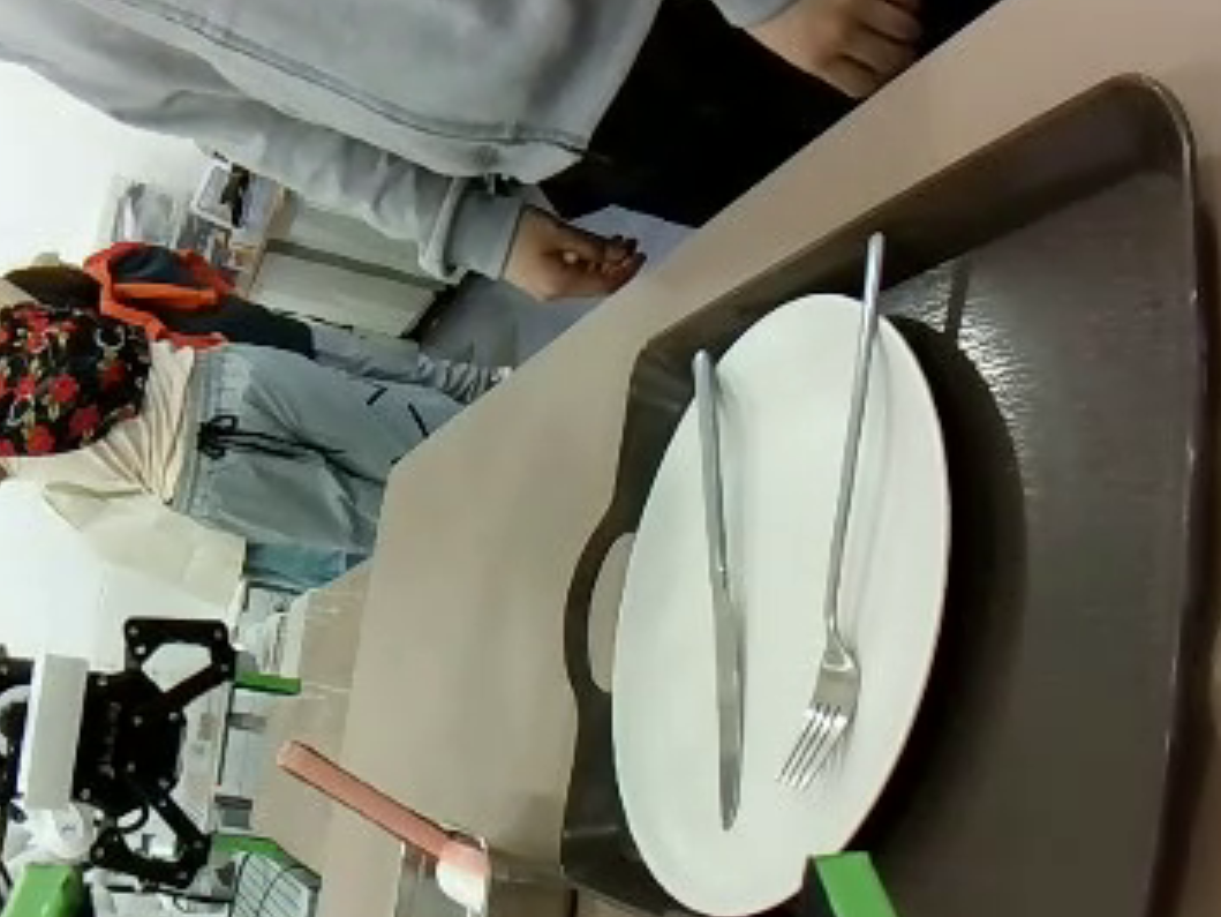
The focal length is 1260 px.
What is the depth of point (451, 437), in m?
1.142
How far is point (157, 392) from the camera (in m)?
1.993
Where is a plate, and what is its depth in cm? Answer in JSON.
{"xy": [790, 375], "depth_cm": 52.1}
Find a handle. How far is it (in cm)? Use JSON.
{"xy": [873, 271], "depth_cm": 44.1}
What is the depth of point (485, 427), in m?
1.032
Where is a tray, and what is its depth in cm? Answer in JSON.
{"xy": [1049, 264], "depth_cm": 38.8}
